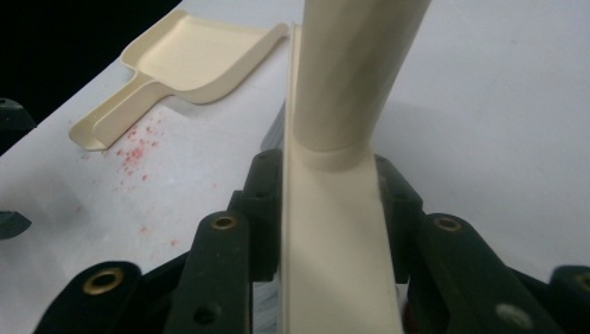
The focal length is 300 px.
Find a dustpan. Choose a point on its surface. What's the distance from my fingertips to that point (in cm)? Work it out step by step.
Where the fingertips would meet: pixel (318, 184), depth ≈ 11.2 cm
Dustpan: pixel (188, 63), depth ≈ 29.8 cm
Ahead = object depth - fingertip depth = 29.8 - 11.2 = 18.6 cm
Right of the fingertips ≈ -11.4 cm
Down from the fingertips ≈ -10.9 cm
Straight-line distance = √(ahead² + right² + down²) = √(18.6² + (-11.4)² + (-10.9)²) = 24.4 cm
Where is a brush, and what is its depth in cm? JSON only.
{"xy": [334, 202], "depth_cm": 8.5}
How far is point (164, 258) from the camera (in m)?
0.174
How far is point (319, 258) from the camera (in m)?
0.074
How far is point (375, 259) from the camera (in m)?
0.074
